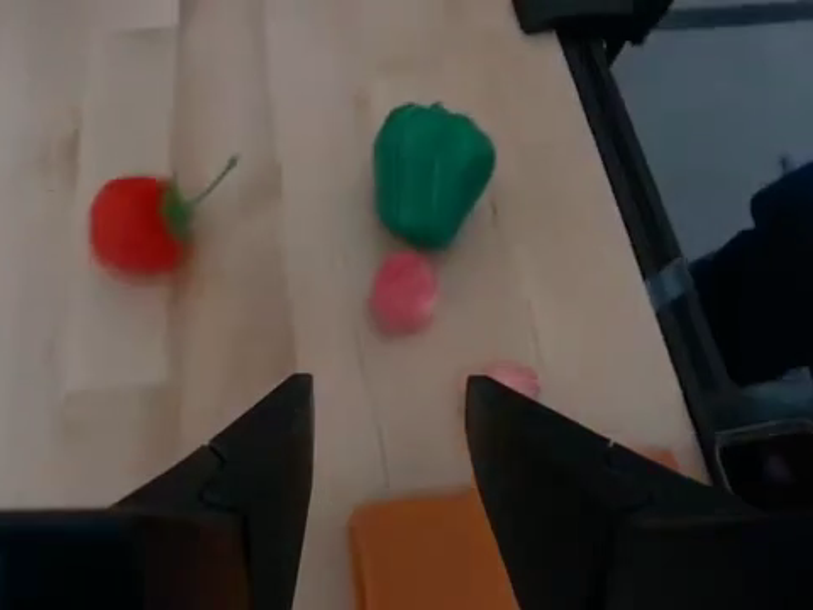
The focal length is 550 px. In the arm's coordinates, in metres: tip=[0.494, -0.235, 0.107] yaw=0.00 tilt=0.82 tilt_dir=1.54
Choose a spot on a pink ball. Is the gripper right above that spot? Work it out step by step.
Pink ball: at (405, 282)
Going straight down, the gripper lands at: (359, 490)
Gap right in the image ≈ 0.018 m
Gap up in the image ≈ 0.075 m
Image right, in the arm's axes = (cos(yaw), sin(yaw)) = (cos(0.00), sin(0.00)) = (1.000, 0.000)
Image up, in the arm's axes = (-sin(yaw), cos(yaw)) = (0.000, 1.000)
Move = gap right * image right + gap up * image up = 0.018 * (1.000, 0.000) + 0.075 * (0.000, 1.000) = (0.018, 0.075) m
New position = tip + move = (0.494, -0.235) + (0.018, 0.075) = (0.512, -0.160) m
Distance to move = sqrt(0.018^2 + 0.075^2) = 0.077 m
Lined up (within 0.02 m)? 0.077 >= 0.02, so no
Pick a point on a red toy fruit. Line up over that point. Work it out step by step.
Red toy fruit: at (141, 210)
Going straight down, the gripper lands at: (359, 490)
Gap right in the image ≈ -0.084 m
Gap up in the image ≈ 0.098 m
Image right, in the arm's axes = (cos(yaw), sin(yaw)) = (cos(0.00), sin(0.00)) = (1.000, 0.000)
Image up, in the arm's axes = (-sin(yaw), cos(yaw)) = (0.000, 1.000)
Move = gap right * image right + gap up * image up = -0.084 * (1.000, 0.000) + 0.098 * (0.000, 1.000) = (-0.084, 0.098) m
New position = tip + move = (0.494, -0.235) + (-0.084, 0.098) = (0.410, -0.137) m
Distance to move = sqrt((-0.084)^2 + 0.098^2) = 0.129 m
Lined up to begin with (within 0.02 m)? 0.129 >= 0.02, so no
